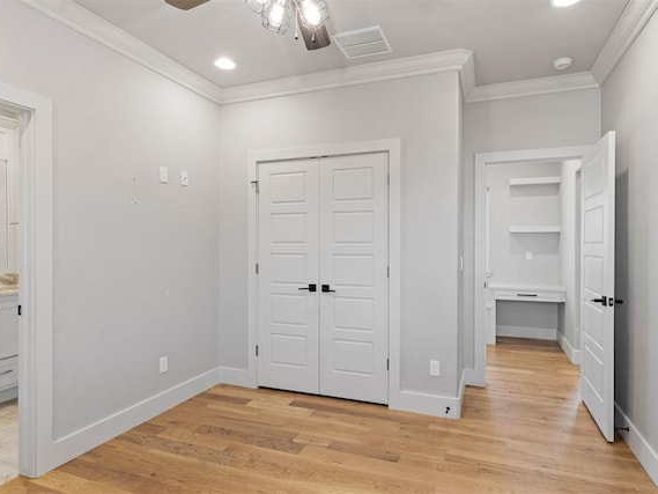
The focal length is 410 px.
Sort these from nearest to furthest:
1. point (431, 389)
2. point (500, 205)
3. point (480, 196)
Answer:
point (431, 389) < point (480, 196) < point (500, 205)

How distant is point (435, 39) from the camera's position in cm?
294

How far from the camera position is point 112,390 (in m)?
2.83

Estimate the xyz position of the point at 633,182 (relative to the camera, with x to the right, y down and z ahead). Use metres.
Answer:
(2.03, -0.43, 2.78)

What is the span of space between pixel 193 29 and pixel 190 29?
0.02 m

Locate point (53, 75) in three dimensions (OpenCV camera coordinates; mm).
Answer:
(-1627, -1012, 2436)

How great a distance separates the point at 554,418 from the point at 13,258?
15.8 feet

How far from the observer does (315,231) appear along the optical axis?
360cm

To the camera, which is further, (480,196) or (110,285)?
(480,196)

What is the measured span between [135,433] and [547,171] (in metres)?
5.77

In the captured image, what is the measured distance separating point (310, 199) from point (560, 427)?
8.49ft

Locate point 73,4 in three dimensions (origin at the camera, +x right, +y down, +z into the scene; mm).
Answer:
(-1539, -1463, 2481)

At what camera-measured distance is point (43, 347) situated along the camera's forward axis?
2.35 meters

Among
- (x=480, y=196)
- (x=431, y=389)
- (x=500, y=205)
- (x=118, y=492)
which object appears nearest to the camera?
(x=118, y=492)

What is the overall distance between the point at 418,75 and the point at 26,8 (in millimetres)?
2582

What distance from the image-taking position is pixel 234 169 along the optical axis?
3.90 meters

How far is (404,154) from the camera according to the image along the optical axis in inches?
131

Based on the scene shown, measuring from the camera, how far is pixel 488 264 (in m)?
6.07

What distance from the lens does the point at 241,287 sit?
12.7 ft

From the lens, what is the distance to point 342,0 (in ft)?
8.13

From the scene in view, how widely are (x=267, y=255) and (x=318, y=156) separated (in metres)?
0.99

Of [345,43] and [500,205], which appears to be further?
[500,205]

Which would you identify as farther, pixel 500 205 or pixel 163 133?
pixel 500 205
